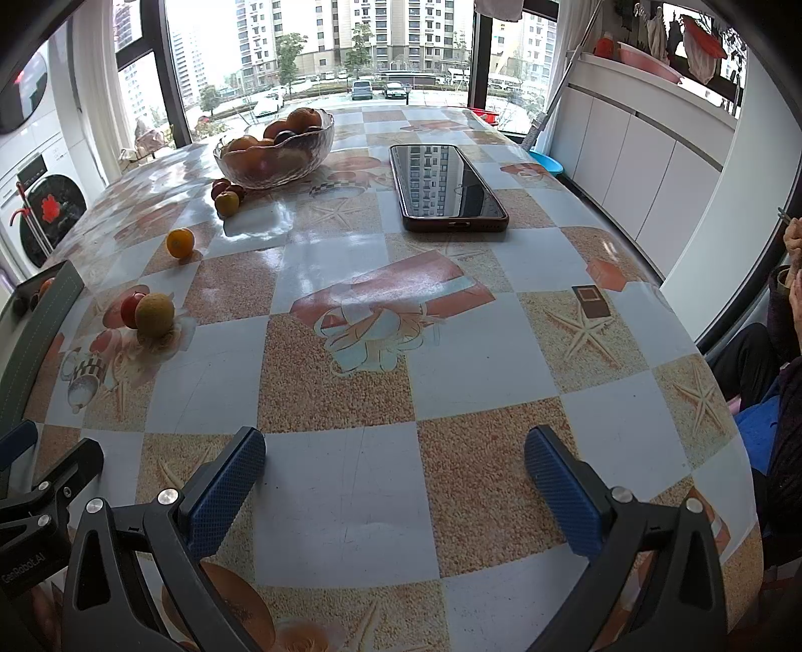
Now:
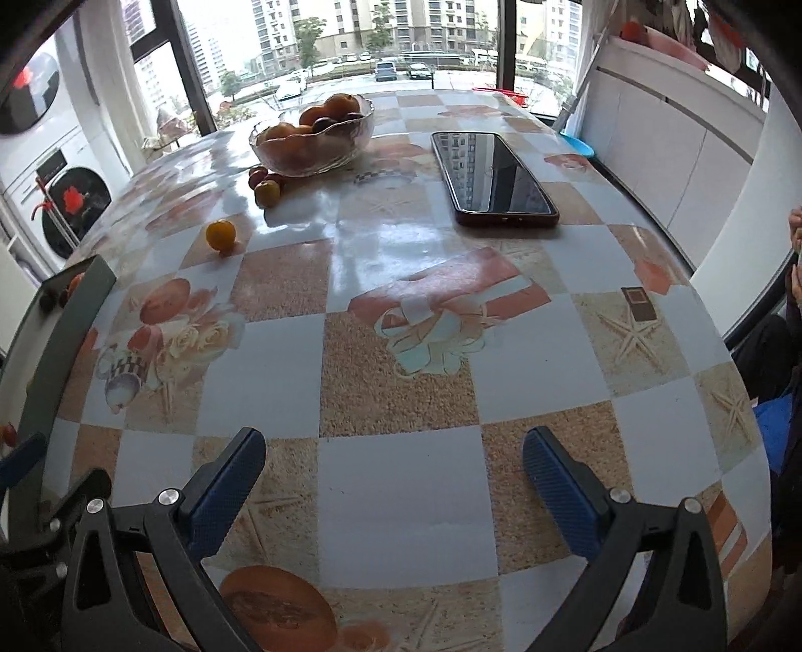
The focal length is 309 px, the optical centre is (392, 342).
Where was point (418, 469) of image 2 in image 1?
[351, 466]
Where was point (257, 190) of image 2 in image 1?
[217, 200]
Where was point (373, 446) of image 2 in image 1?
[306, 442]
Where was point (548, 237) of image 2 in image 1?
[496, 240]
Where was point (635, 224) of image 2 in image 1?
[590, 226]
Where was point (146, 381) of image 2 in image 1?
[104, 382]
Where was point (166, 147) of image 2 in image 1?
[142, 159]
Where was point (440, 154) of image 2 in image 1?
[395, 166]
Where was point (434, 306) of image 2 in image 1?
[374, 306]
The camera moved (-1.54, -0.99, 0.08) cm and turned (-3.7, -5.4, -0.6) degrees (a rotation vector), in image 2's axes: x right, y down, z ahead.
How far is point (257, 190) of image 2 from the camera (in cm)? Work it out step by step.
Same point in image 1: (217, 200)
Lens distortion: too large to triangulate
Depth by eye ≈ 21.1 cm
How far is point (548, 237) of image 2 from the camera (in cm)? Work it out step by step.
Same point in image 1: (496, 240)
Lens distortion: too large to triangulate
Depth by eye ≈ 17.6 cm
